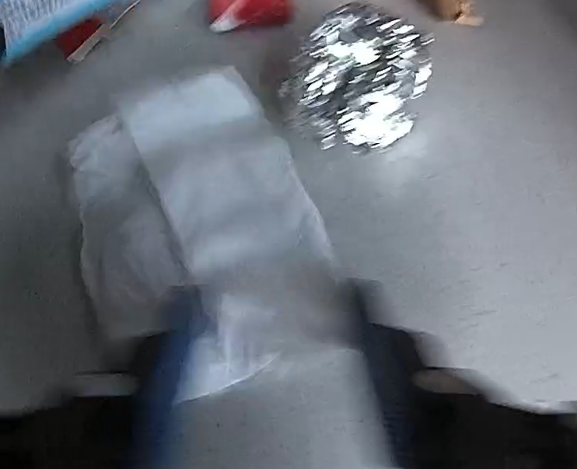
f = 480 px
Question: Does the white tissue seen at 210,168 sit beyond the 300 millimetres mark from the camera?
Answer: no

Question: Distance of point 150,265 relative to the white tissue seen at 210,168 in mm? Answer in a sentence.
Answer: The 3D distance between the white tissue seen at 210,168 and point 150,265 comes to 36 millimetres.

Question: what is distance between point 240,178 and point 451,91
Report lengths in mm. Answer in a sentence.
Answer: Taking depth into account, point 240,178 and point 451,91 are 82 millimetres apart.

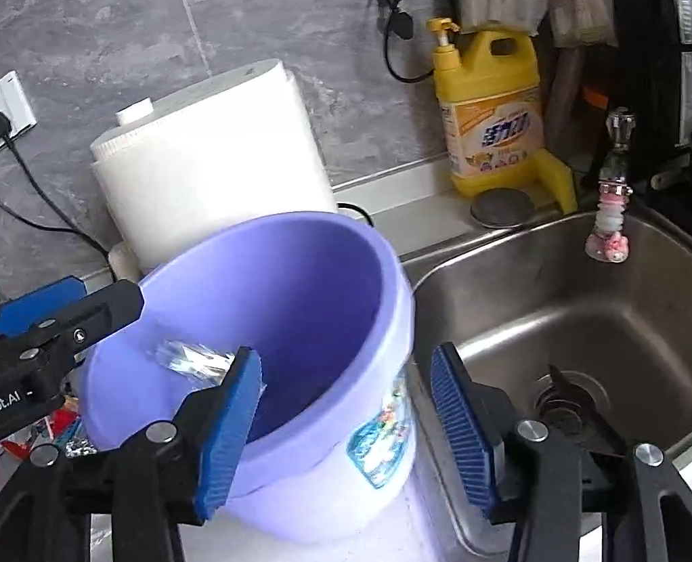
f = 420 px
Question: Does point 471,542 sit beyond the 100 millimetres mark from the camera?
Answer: yes

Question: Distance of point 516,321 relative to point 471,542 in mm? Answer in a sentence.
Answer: The 3D distance between point 471,542 and point 516,321 comes to 364 millimetres.

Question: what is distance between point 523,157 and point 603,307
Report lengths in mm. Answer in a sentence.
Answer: Taking depth into account, point 523,157 and point 603,307 are 239 millimetres apart.

